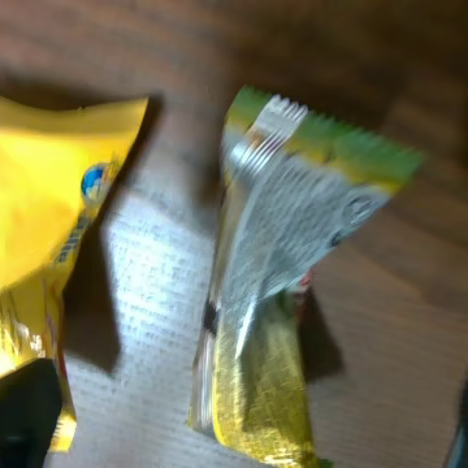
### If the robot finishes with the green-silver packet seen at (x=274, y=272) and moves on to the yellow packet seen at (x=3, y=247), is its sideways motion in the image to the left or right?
left

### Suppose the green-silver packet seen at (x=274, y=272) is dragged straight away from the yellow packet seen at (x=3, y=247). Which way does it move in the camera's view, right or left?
right

